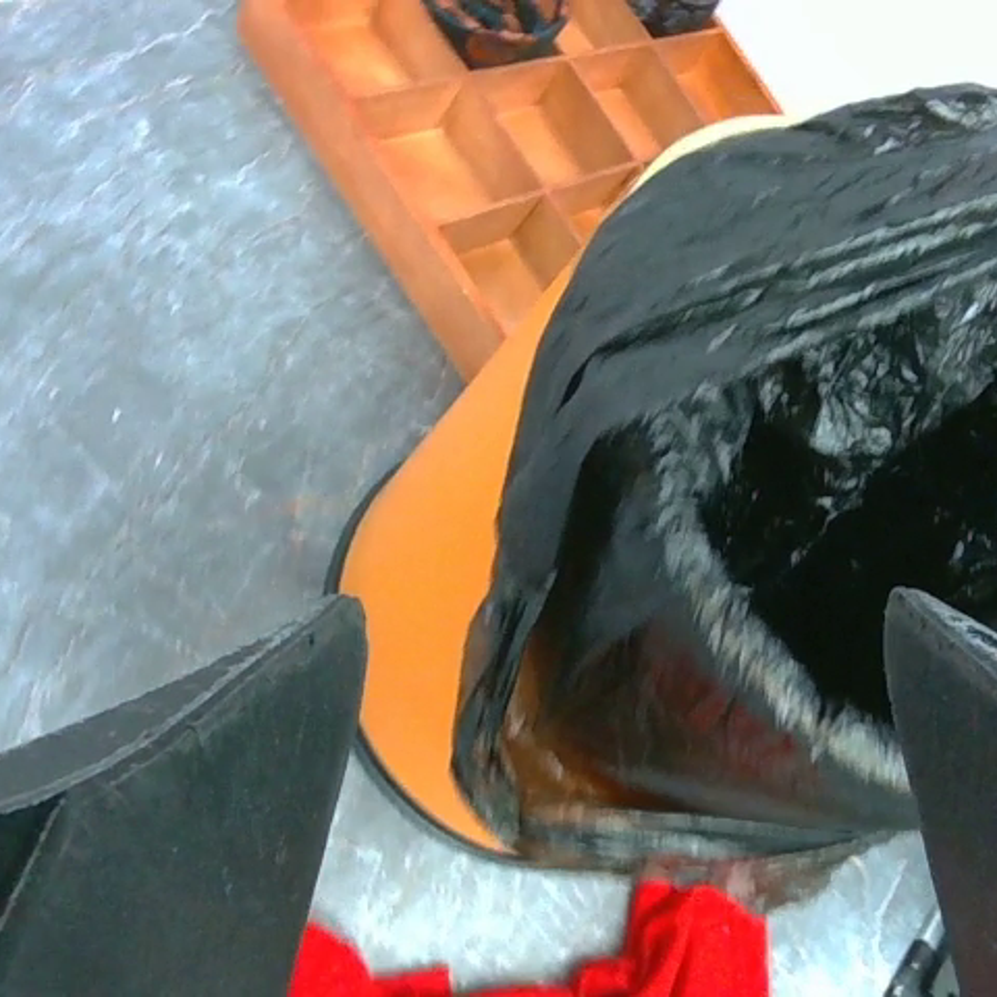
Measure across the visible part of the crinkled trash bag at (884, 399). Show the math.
True size ≈ 23.6 cm
Edge pixels: (769, 902), (957, 86)
Apparent size = √((957 − 769)² + (902 − 86)²) = 837 px
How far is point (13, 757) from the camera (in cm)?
8.5
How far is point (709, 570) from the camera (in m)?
0.200
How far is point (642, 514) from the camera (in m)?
0.197
